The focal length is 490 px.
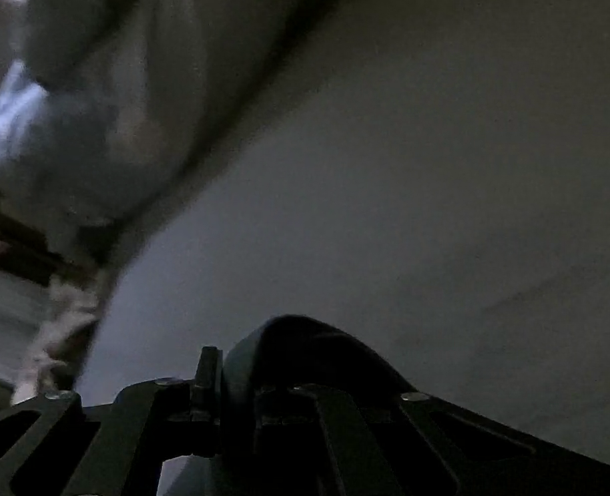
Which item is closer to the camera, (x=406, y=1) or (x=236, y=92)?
(x=406, y=1)

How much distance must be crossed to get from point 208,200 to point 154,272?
0.10m

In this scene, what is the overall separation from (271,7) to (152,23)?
0.11 metres

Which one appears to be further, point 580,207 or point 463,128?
point 463,128

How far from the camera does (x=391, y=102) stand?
10.68 inches

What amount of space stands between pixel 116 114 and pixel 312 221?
286 mm

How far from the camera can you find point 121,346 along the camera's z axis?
49.3 centimetres

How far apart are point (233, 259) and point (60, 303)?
56.9 centimetres

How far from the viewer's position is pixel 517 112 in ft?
0.62

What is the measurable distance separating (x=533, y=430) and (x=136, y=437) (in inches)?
4.52

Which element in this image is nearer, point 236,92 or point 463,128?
point 463,128

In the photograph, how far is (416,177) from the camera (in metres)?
0.23

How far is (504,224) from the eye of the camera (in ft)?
0.58

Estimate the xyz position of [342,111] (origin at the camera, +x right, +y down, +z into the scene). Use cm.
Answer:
(2.5, -8.7, 31.4)

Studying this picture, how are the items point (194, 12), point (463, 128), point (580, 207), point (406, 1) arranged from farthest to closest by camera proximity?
point (194, 12) > point (406, 1) > point (463, 128) > point (580, 207)

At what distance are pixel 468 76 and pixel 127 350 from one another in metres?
0.40

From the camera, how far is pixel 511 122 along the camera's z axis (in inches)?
7.50

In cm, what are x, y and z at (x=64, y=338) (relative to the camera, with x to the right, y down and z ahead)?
(-33.6, 13.1, 64.2)

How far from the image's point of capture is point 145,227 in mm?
616

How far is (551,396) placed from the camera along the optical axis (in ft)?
0.43

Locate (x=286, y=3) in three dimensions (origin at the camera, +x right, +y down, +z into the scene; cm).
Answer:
(-1.0, -19.2, 36.2)

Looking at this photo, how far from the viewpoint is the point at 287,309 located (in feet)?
0.89

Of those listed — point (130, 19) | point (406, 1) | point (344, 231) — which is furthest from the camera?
point (130, 19)
